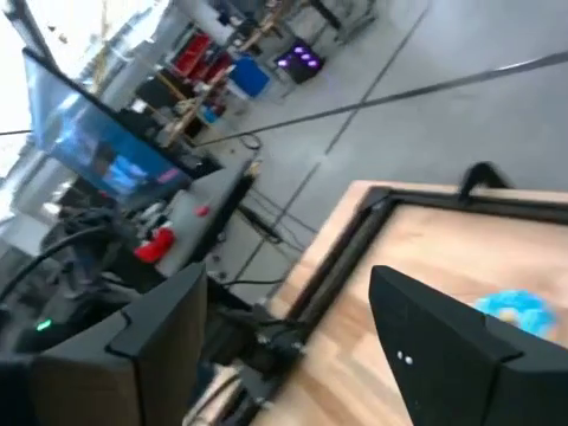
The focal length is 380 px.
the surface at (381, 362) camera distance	0.5 m
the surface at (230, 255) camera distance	3.4 m
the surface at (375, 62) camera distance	3.7 m
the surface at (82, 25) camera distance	4.1 m
